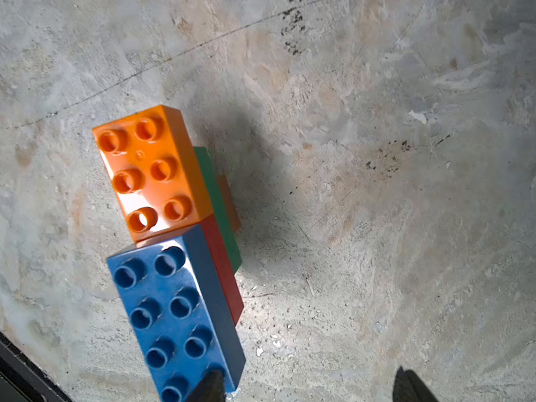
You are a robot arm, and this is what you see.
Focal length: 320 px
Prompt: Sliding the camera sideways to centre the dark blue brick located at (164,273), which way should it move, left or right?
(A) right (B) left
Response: (B) left

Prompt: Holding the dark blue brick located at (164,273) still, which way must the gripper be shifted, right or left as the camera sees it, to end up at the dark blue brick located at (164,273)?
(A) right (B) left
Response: (B) left

